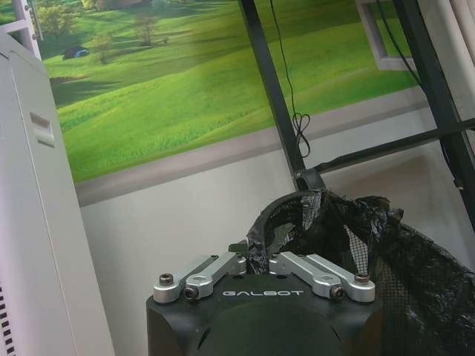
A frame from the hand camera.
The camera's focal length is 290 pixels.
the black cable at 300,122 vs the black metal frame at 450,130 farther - The black cable
